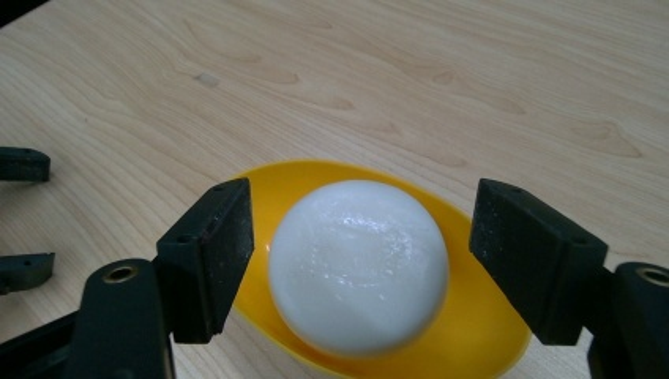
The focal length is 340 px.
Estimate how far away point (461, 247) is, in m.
0.130
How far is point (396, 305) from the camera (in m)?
0.108
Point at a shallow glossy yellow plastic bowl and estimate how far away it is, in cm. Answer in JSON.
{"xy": [470, 345], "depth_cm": 11.8}
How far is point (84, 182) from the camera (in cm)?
22.4
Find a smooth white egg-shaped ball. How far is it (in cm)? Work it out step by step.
Pixel: (358, 256)
Edges: (270, 267), (447, 267)
Size in pixels = 447 - 270 = 177 px
True size ≈ 6.0 cm
Depth = focal length · true size / size in pixels = 340 · 6.0 / 177 = 11.5 cm
